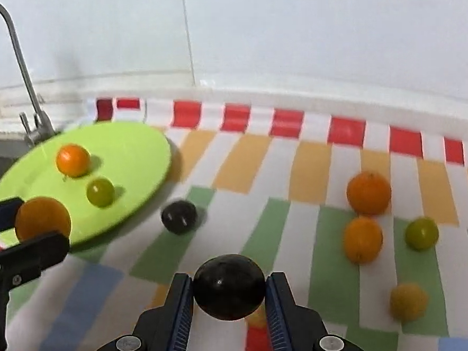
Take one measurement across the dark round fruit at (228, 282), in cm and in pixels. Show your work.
Actual span ~ 2.6 cm
Edge pixels: (228, 254), (228, 320)
Span in pixels = 320 - 254 = 66 px
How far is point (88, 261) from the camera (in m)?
0.258
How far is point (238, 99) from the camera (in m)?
0.409
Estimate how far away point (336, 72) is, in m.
0.362
